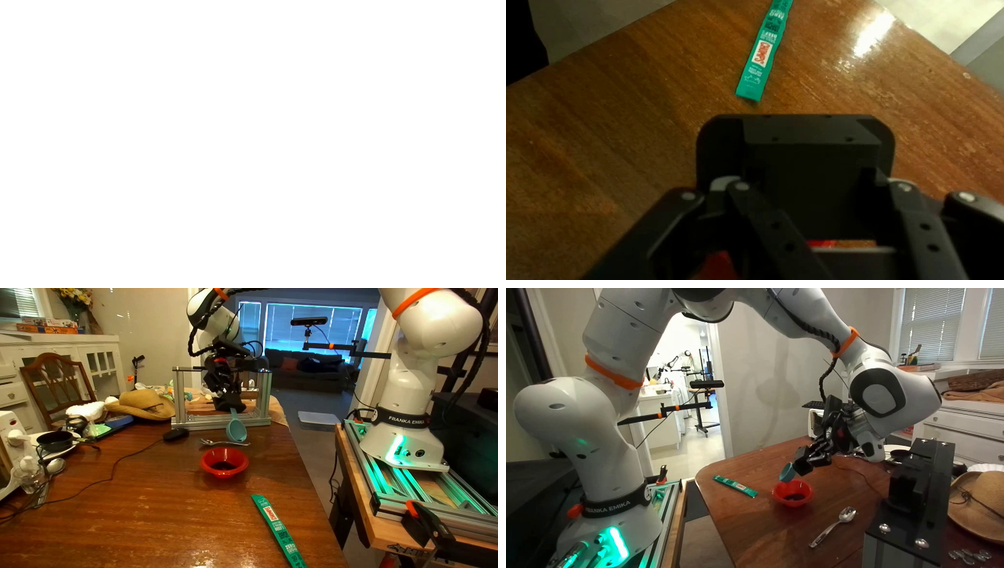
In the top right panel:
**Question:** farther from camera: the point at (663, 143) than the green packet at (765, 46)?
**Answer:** no

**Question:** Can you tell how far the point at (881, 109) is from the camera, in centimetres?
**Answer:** about 52.9 centimetres

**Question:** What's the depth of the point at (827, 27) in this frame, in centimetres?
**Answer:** about 59.3 centimetres

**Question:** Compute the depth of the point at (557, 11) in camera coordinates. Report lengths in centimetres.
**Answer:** about 144.0 centimetres

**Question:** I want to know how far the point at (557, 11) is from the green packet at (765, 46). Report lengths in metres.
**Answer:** about 1.335 metres

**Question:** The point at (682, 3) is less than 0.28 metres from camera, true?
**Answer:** no

